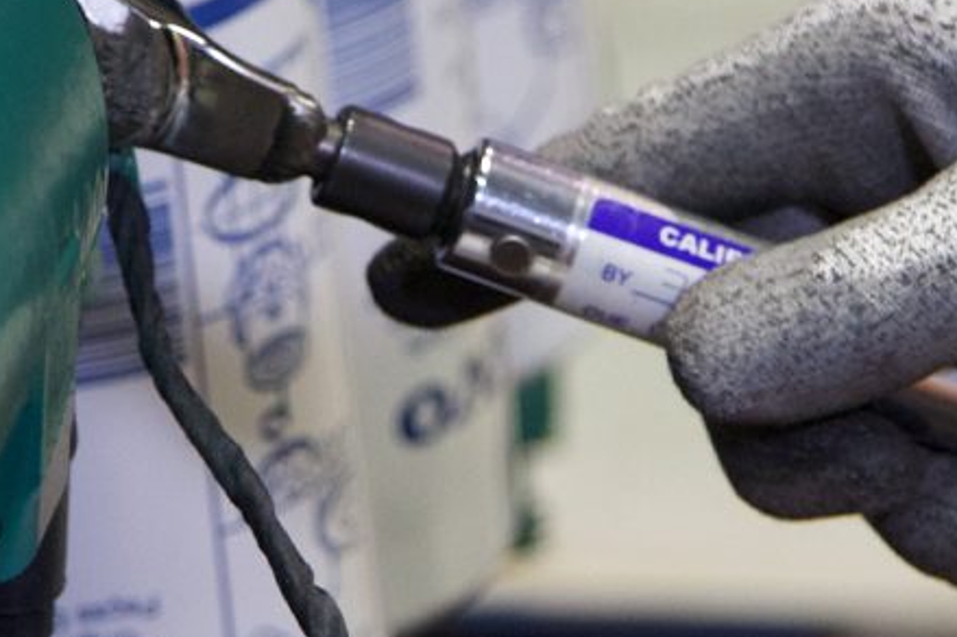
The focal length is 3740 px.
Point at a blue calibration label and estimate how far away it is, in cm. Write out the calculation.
Pixel: (637, 265)
Endpoints: (554, 297), (733, 238)
Apparent span = sqrt((733 - 554)^2 + (297 - 238)^2) = 188 px
Actual span ≈ 3.3 cm
Depth = focal length * actual span / apparent span = 3740 * 3.3 / 188 = 65.6 cm
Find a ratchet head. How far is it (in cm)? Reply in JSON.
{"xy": [186, 77], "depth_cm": 60.6}
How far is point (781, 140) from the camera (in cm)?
72.5
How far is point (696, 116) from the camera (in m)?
0.72
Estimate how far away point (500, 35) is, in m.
0.91
